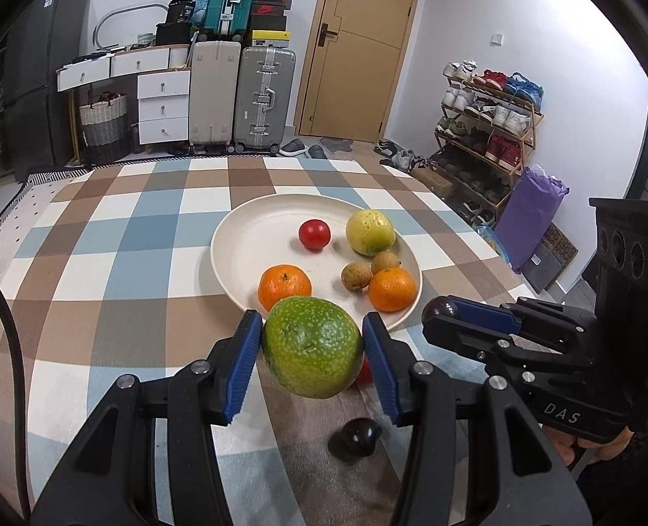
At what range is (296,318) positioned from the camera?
114mm

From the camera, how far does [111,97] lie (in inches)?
42.07

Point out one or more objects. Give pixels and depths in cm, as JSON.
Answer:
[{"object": "table stand suitcases", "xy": [265, 98], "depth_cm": 146.8}, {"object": "white plate", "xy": [251, 246], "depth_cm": 25.7}, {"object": "shoe rack", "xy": [485, 123], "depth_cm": 123.1}, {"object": "large speckled green citrus fruit", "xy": [312, 353], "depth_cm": 10.5}]

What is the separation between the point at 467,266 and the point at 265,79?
1708 mm

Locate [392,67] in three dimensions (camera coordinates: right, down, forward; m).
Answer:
(0.769, -2.067, 2.160)

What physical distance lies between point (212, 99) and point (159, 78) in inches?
16.39

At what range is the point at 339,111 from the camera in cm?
235.6

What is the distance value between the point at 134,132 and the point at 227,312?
194.6cm

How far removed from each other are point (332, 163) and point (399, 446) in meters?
0.47

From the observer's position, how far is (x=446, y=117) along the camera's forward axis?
165.1cm

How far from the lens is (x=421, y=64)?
6.565 feet

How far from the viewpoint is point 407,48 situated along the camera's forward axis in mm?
2016

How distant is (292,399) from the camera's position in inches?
6.32

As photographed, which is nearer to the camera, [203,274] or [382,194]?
[203,274]

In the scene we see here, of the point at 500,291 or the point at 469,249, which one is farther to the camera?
the point at 469,249

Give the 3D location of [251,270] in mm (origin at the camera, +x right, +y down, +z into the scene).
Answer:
(-67, 7, 235)

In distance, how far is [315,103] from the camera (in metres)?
2.21

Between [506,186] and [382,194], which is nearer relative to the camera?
[382,194]
